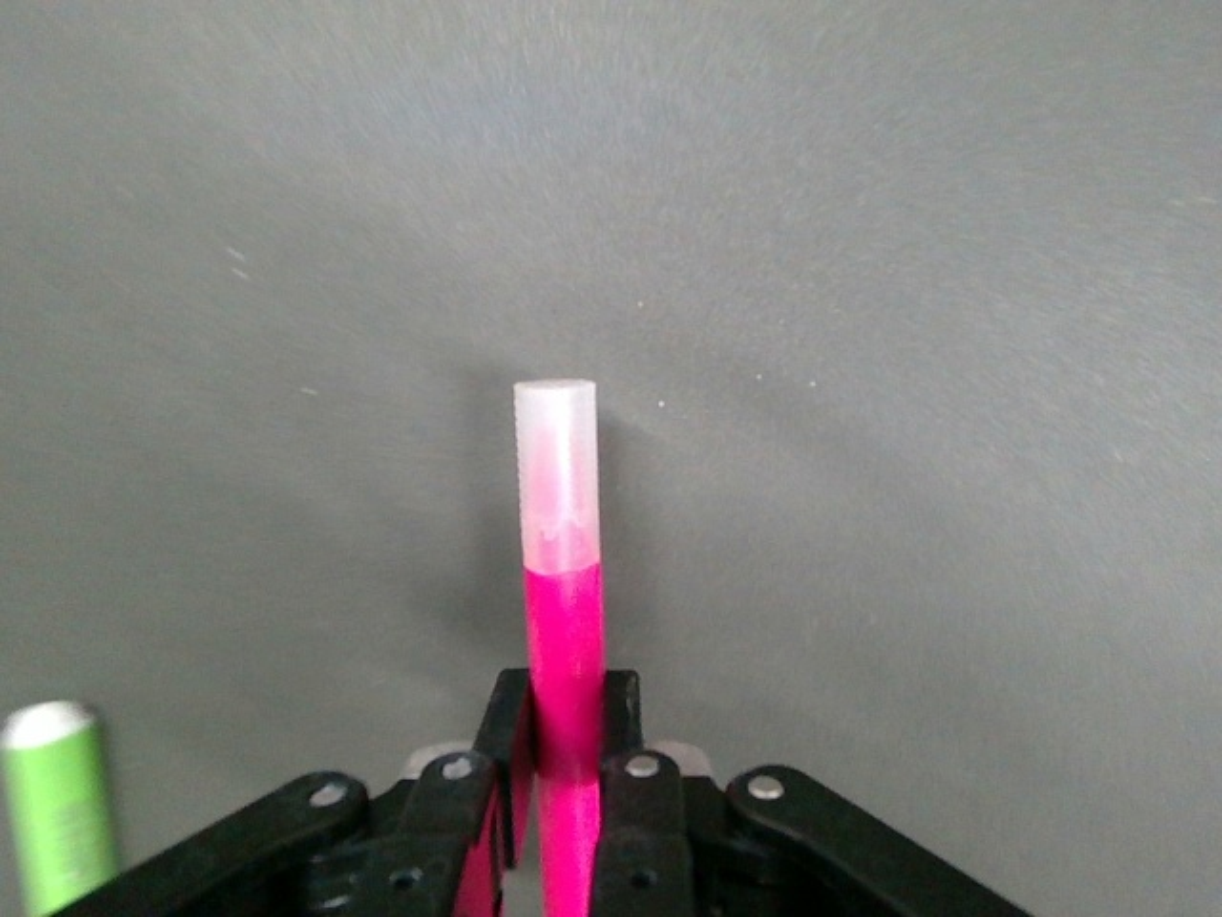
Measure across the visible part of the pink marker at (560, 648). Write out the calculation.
Physical size ≈ 1.5 cm
Opposite edges: (527, 650), (603, 646)
Size in pixels = √((603 − 527)² + (650 − 646)²) = 76 px
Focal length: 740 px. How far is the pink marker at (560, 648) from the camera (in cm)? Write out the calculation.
Depth = focal length × physical size / size in pixels = 740 × 1.5 / 76 = 14.6 cm
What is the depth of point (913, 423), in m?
0.16
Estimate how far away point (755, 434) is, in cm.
16.1
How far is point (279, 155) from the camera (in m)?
0.16
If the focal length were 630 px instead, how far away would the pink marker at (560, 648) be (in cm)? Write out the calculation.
Depth = focal length × physical size / size in pixels = 630 × 1.5 / 76 = 12.4 cm
